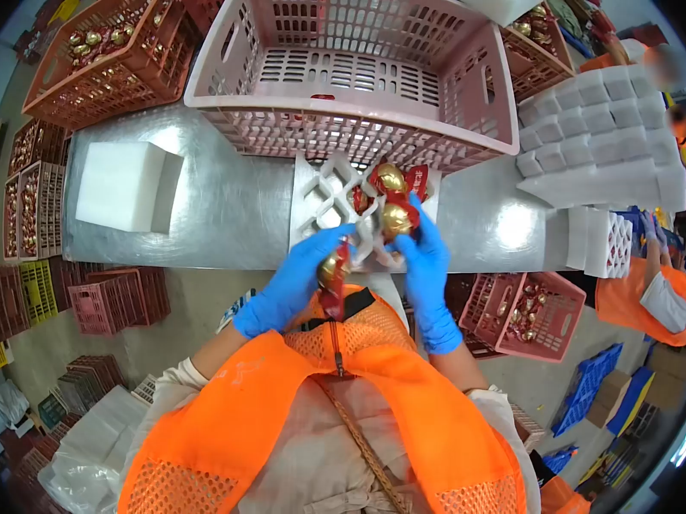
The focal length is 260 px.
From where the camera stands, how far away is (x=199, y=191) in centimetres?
48.9

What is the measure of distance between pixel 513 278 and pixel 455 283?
346 mm

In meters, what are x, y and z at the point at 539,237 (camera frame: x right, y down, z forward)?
(0.549, -0.052, 0.585)

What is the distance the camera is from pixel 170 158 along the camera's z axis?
456mm

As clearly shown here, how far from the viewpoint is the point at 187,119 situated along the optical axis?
1.518ft

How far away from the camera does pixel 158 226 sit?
1.570 ft

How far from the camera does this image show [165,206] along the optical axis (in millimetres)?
471

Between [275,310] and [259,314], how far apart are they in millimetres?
22

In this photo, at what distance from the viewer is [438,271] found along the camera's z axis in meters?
0.325

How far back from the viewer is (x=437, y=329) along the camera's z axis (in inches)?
13.05

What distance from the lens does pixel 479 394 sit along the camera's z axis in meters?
0.305

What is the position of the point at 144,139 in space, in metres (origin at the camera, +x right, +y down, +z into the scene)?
(-0.479, -0.283, 0.453)

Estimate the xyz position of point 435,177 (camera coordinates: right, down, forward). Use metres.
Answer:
(0.177, -0.150, 0.463)

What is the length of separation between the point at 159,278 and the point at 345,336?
1284 millimetres

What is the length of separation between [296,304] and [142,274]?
1.134 meters

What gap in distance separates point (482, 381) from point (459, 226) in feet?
1.128

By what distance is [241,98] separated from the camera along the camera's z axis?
25.1 cm

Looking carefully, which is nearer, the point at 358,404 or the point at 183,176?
the point at 358,404

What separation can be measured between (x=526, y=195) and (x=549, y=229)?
129mm
